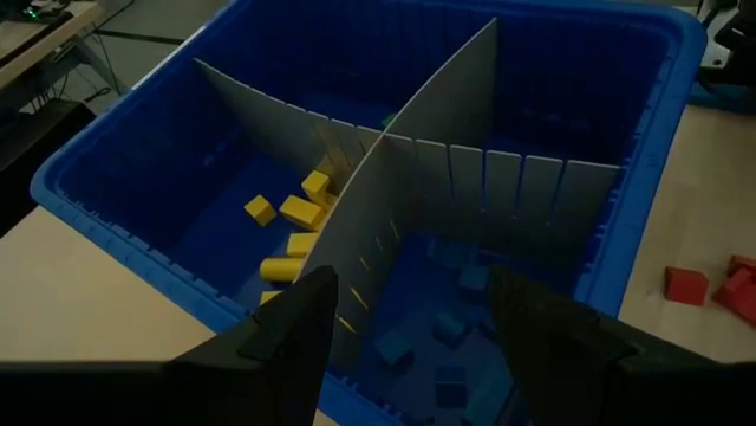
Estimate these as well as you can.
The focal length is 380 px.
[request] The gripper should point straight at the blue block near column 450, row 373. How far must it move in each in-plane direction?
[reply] right 63 mm, then down 237 mm
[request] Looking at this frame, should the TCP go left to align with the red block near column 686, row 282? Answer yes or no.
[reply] no
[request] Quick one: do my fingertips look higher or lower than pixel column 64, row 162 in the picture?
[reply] lower
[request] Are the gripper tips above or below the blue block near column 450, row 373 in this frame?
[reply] above
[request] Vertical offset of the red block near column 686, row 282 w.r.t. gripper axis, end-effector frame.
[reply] down 141 mm
